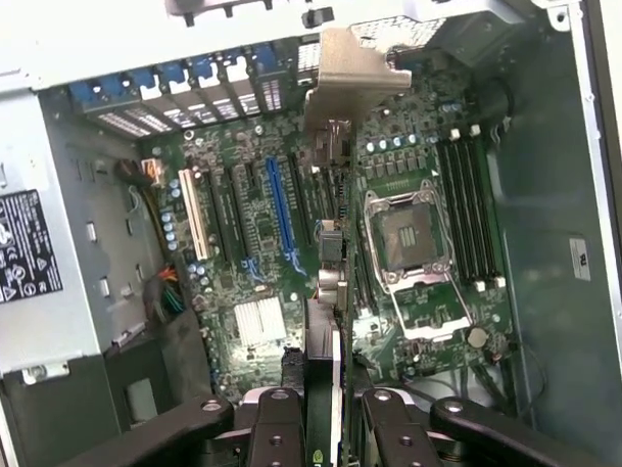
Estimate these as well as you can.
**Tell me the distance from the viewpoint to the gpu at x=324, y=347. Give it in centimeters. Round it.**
Around 13 cm.

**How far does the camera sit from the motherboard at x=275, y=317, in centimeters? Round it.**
Around 39 cm.

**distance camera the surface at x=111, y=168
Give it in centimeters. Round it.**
Around 32 cm.

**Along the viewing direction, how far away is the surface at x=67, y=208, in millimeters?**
Around 244 mm.

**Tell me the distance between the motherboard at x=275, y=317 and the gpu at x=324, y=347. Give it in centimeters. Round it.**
Around 26 cm.

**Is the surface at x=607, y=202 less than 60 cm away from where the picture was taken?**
Yes.

